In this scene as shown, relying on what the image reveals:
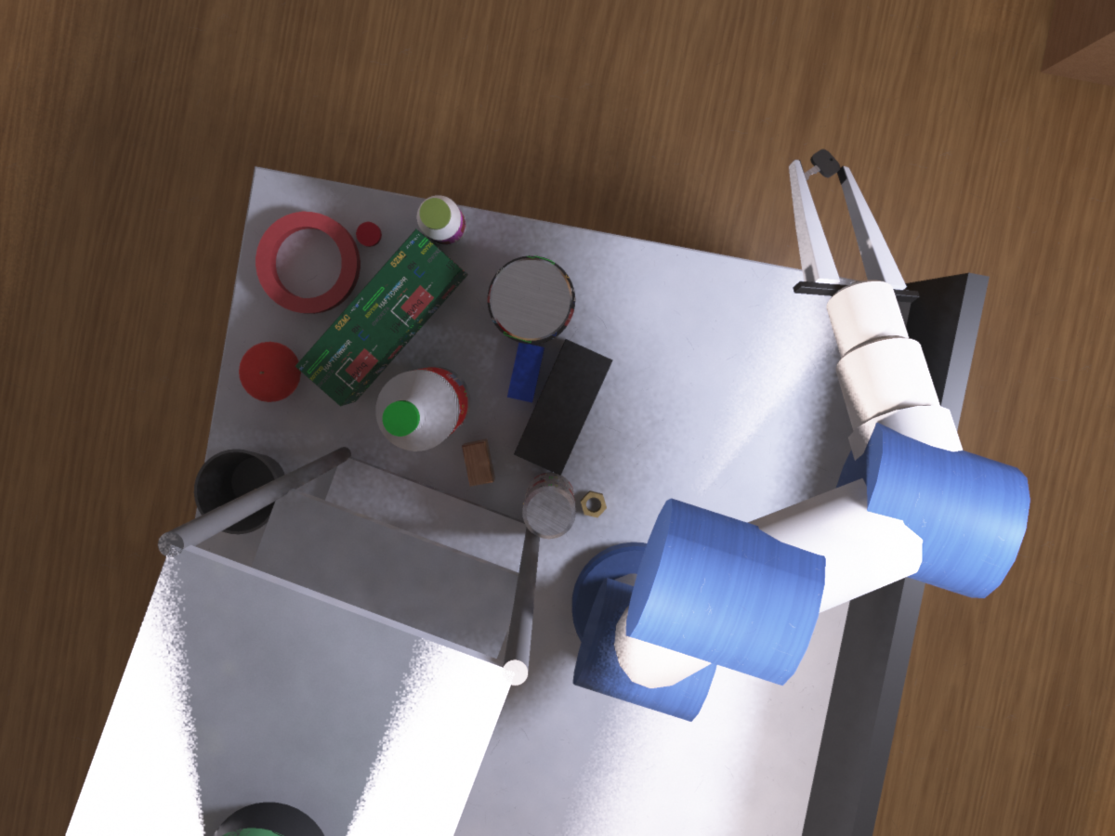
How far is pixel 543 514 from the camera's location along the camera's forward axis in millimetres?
1187

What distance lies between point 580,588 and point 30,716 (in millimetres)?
1297

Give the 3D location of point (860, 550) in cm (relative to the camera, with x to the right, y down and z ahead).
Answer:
(21.7, 9.5, 85.8)

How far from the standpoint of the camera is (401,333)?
1216mm

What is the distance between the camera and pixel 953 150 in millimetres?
2046

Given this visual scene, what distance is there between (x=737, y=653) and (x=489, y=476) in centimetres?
50.4

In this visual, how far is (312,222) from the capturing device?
1.28m

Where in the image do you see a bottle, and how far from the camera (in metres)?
(441, 220), 1.180 metres

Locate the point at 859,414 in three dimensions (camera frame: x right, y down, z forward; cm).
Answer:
(23.6, -0.3, 93.9)

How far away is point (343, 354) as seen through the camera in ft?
3.99

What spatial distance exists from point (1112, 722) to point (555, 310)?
149.7 cm

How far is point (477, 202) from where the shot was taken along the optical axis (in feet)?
6.73

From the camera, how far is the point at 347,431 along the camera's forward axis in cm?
131.7

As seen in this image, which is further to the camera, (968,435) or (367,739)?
(968,435)

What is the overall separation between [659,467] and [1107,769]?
1296 millimetres

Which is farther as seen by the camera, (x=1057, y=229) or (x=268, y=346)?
(x=1057, y=229)

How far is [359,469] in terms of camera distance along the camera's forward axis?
1.30 metres

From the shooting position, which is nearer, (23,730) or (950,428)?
(950,428)
